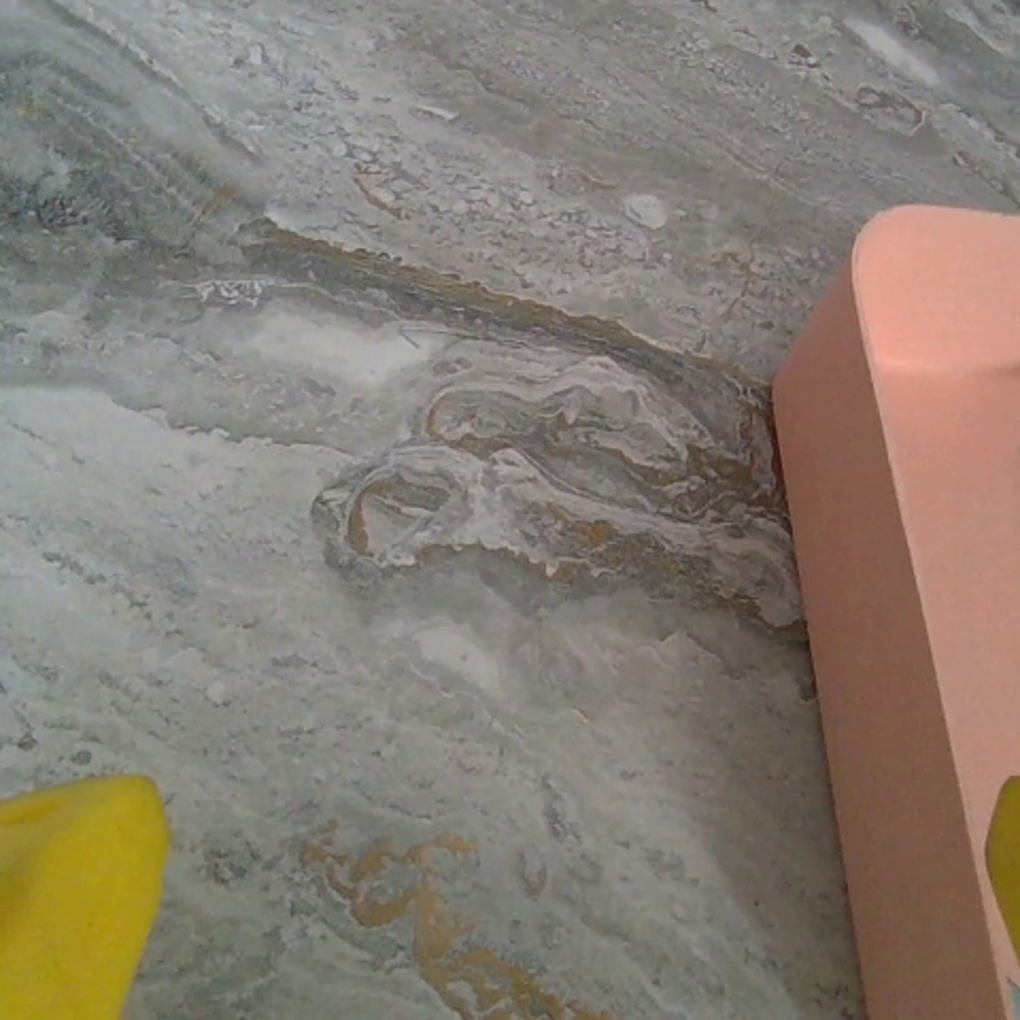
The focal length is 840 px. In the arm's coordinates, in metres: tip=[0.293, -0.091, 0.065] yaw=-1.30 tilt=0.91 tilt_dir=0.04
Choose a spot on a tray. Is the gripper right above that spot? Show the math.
Tray: at (895, 638)
Spot straight below the gripper: (492, 846)
Error right in the image: about 0.056 m
Error up in the image: about 0.029 m
Image right, in the arm's axes = (cos(yaw), sin(yaw)) = (cos(-1.30), sin(-1.30)) = (0.267, -0.964)
Image up, in the arm's axes = (-sin(yaw), cos(yaw)) = (0.964, 0.267)
Move = error right * image right + error up * image up = 0.056 * (0.267, -0.964) + 0.029 * (0.964, 0.267) = (0.043, -0.046) m
Target = tip + move = (0.293, -0.091) + (0.043, -0.046) = (0.336, -0.137) m
Distance to move = sqrt(0.043^2 + (-0.046)^2) = 0.063 m
Lined up (within 0.02 m)? 0.063 >= 0.02, so no
